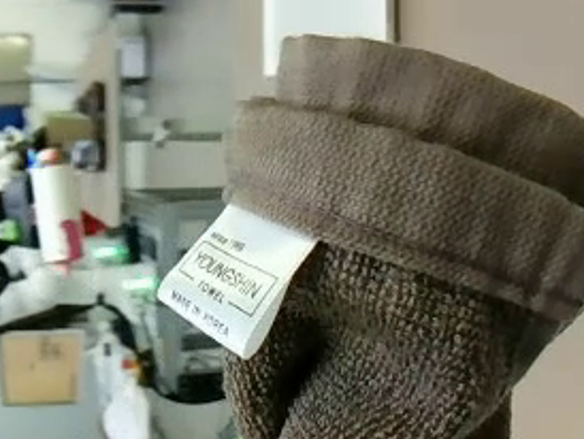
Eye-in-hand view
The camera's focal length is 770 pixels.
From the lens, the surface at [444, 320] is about 4 inches away.
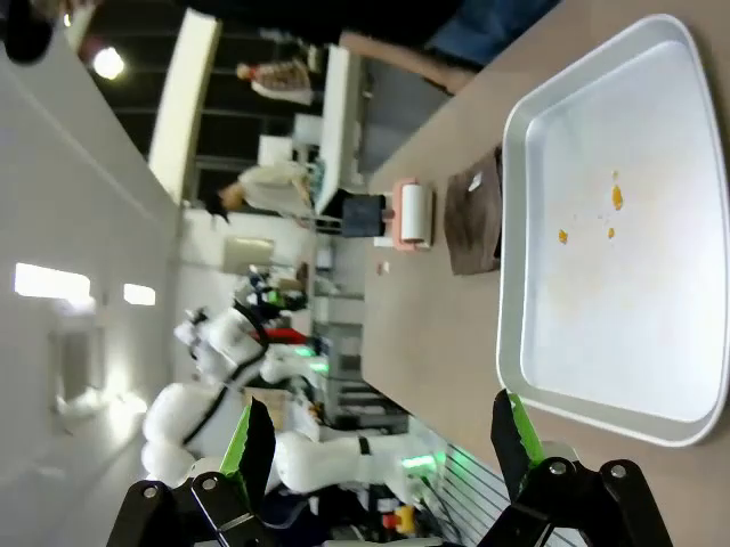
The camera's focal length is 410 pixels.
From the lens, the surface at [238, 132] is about 227 inches away.
